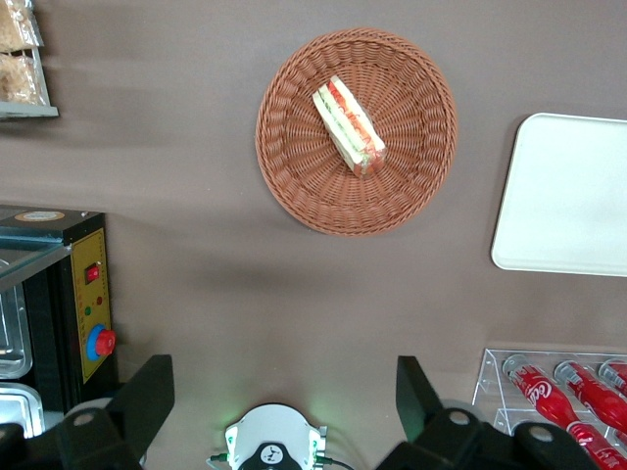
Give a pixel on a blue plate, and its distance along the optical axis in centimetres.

No blue plate in view, so I can't say.

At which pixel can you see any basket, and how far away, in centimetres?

(294, 176), 60.4 centimetres

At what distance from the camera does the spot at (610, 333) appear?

73.1 centimetres

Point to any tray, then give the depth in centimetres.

(568, 196), 64.6 centimetres

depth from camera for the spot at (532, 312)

71.0 centimetres

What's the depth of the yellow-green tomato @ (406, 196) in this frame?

I can't see the yellow-green tomato here.

